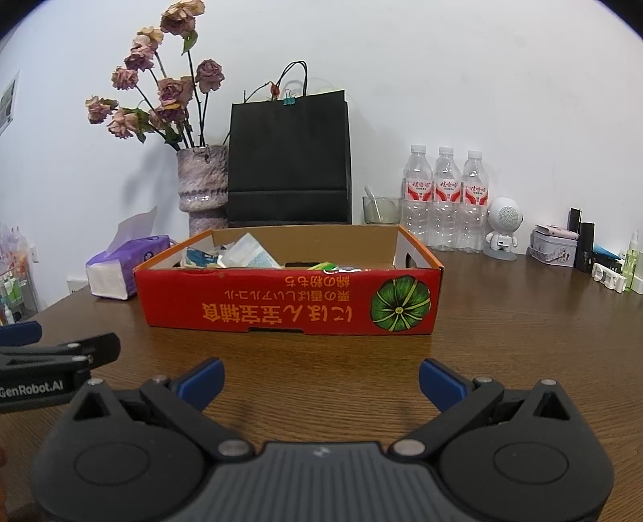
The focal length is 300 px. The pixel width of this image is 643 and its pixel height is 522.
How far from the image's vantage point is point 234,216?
0.61 m

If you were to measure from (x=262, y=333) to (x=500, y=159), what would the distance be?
0.64m

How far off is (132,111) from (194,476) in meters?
0.72

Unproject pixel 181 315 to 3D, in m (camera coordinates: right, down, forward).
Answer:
(-0.157, 0.028, 0.304)

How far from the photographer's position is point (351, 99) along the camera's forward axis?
0.58m

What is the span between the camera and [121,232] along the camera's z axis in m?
0.38

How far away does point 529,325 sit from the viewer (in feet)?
0.98

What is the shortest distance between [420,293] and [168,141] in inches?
24.63

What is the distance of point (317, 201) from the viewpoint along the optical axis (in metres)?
0.57

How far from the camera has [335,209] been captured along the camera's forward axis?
56.4 centimetres

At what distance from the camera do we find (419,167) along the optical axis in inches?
22.55

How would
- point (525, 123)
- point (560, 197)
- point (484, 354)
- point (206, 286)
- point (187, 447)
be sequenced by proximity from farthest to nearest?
point (560, 197), point (525, 123), point (206, 286), point (484, 354), point (187, 447)

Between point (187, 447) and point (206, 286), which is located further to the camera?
point (206, 286)

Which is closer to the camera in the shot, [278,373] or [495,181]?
[278,373]

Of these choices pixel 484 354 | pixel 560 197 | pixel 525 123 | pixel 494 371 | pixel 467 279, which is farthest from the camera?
pixel 560 197

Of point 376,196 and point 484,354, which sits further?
point 376,196

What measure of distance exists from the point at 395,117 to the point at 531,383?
59.8 cm

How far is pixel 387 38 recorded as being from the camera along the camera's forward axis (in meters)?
0.50

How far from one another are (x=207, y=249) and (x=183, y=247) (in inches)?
2.96

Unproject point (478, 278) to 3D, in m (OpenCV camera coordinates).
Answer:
(0.264, -0.020, 0.458)

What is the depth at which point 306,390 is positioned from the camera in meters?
0.22

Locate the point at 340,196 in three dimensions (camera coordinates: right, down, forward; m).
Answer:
(0.033, -0.178, 0.553)

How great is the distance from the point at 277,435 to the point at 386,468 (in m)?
0.15
